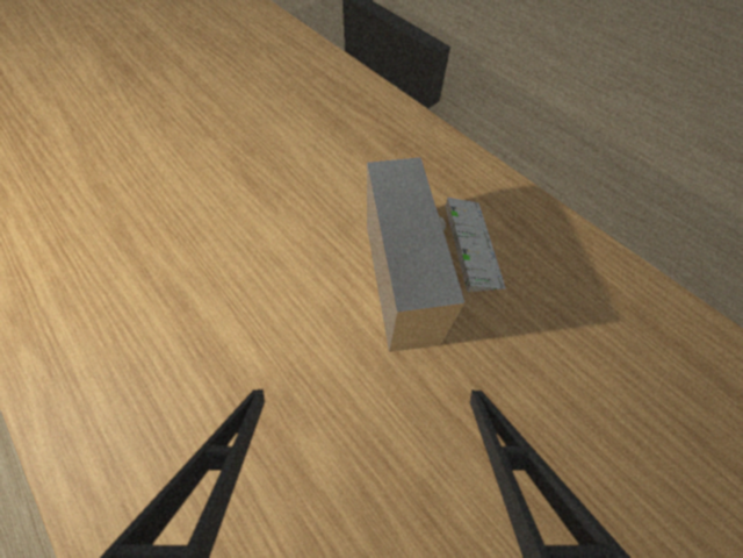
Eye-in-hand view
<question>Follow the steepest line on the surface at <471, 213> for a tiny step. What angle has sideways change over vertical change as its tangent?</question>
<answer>70 degrees</answer>
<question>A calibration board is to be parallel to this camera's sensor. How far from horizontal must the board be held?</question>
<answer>29 degrees</answer>
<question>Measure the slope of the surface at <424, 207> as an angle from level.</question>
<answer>0 degrees</answer>
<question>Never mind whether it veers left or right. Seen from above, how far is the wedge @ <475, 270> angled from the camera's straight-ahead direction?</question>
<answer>8 degrees</answer>
